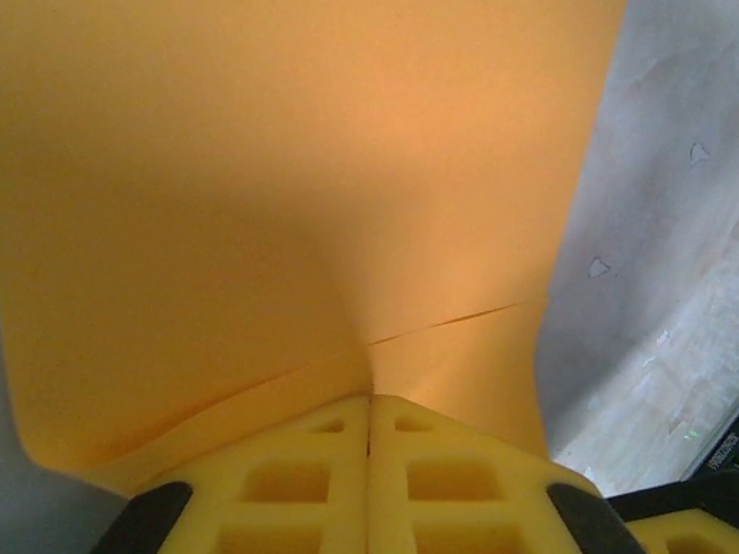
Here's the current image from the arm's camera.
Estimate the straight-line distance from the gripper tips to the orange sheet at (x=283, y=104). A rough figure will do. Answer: 2 in
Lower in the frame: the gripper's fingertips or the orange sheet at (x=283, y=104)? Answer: the gripper's fingertips
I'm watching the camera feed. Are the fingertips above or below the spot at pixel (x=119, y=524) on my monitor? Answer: above
